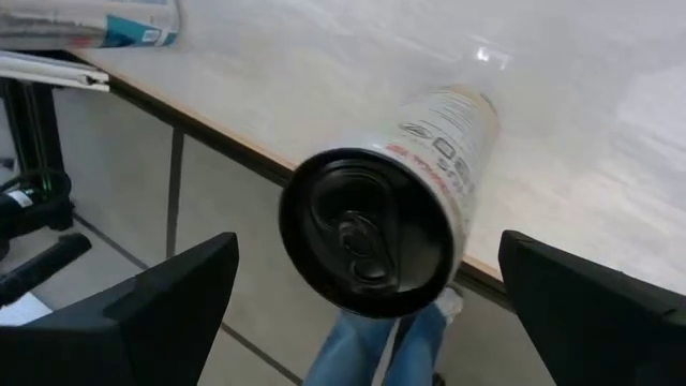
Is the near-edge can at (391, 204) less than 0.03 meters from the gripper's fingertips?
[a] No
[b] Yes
b
